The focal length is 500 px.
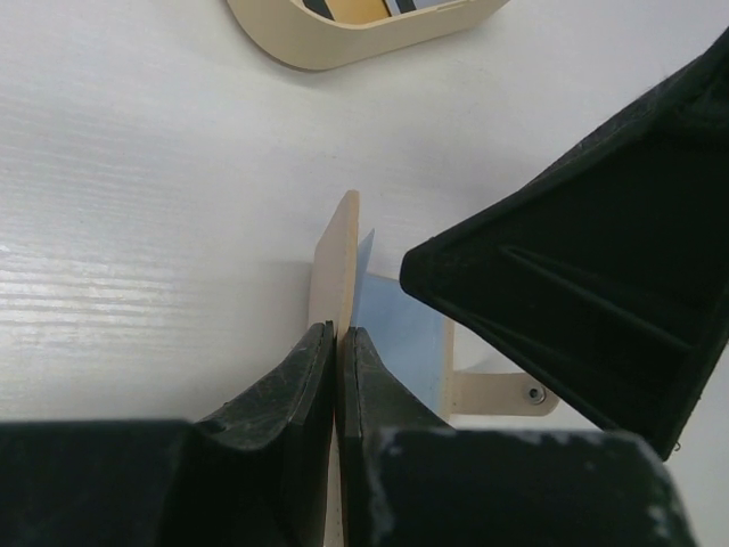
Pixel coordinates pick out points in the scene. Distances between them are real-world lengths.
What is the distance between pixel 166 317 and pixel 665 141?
17.1 cm

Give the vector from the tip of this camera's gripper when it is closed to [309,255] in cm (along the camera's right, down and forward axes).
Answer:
(-1.9, -2.6, 7.8)

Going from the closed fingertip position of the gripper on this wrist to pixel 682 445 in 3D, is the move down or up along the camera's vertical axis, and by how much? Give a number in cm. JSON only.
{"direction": "down", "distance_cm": 10.6}

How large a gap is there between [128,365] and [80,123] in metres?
0.094

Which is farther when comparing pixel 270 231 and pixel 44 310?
pixel 270 231

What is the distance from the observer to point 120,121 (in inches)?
7.68

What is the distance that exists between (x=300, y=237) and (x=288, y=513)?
0.172m

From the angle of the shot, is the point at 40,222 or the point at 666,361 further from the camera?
the point at 40,222

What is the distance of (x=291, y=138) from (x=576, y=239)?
15.9cm

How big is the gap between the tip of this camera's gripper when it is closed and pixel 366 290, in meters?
0.088

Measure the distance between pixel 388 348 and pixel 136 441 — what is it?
0.208 meters

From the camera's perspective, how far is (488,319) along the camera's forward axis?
127mm

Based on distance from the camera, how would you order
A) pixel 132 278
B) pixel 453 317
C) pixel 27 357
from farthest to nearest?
pixel 132 278, pixel 27 357, pixel 453 317

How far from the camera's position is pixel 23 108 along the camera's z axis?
7.01 inches

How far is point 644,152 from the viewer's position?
94mm

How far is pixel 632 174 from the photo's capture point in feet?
0.318

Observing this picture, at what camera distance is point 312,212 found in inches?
9.14

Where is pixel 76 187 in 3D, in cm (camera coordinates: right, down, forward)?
(-10.8, -3.2, 18.3)

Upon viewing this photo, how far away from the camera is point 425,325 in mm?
249

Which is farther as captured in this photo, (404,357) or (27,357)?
(404,357)

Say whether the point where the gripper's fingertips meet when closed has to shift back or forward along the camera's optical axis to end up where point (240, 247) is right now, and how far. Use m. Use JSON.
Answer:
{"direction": "forward", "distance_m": 0.062}

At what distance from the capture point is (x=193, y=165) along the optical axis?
207 mm

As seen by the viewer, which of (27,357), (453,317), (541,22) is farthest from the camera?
(541,22)

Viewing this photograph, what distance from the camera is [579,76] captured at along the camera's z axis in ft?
1.195

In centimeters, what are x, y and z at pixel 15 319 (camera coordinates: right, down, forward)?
(-11.9, 1.6, 16.6)

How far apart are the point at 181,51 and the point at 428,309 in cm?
16.4

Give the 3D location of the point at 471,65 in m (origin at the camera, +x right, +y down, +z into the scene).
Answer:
(0.066, -0.128, 0.306)
